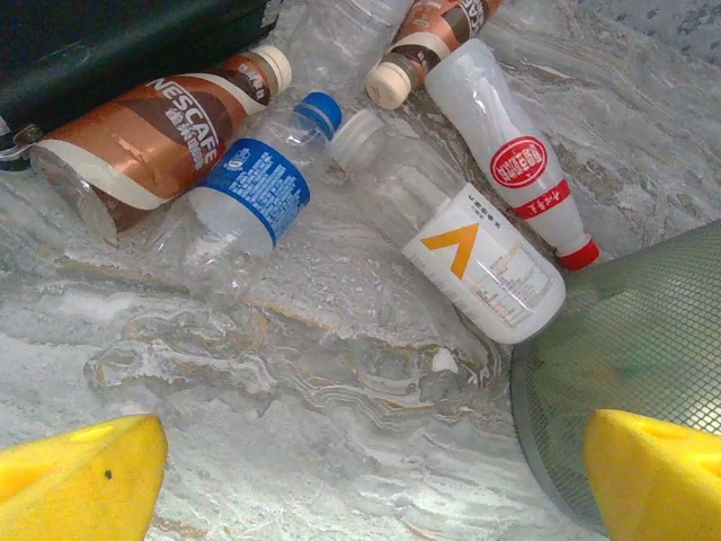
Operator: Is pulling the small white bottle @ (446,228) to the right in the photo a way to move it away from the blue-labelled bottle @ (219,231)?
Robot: Yes.
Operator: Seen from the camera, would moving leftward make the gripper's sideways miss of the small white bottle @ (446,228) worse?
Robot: Yes.
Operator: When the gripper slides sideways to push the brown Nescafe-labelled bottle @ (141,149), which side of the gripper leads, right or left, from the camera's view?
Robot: Left.
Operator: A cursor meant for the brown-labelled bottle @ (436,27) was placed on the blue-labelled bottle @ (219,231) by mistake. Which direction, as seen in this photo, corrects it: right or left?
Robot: Right.
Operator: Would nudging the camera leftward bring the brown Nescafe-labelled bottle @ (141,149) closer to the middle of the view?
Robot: Yes.
